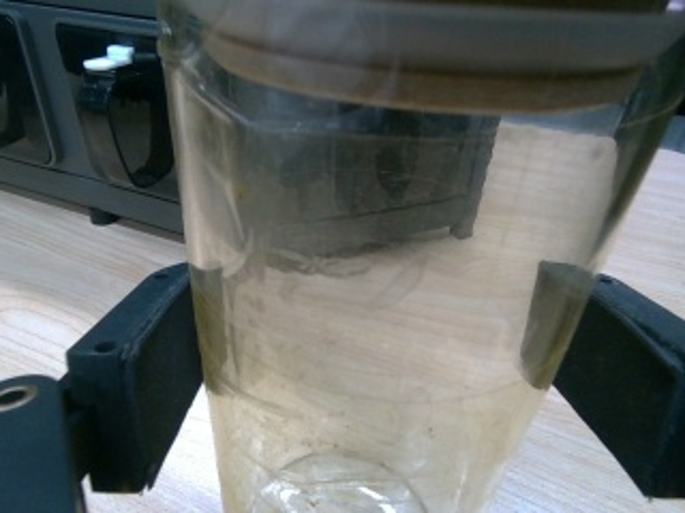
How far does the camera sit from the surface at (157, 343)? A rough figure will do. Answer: Approximately 0.07 m.
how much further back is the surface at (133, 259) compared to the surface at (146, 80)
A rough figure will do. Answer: Approximately 0.05 m.
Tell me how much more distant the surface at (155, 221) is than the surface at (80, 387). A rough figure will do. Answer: Approximately 0.21 m.
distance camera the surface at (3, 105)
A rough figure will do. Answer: Approximately 0.26 m.
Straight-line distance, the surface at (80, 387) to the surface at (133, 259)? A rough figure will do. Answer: Approximately 0.21 m.
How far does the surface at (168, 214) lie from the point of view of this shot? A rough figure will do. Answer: Approximately 0.26 m.
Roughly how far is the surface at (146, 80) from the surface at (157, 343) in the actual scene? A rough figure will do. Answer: Approximately 0.18 m.
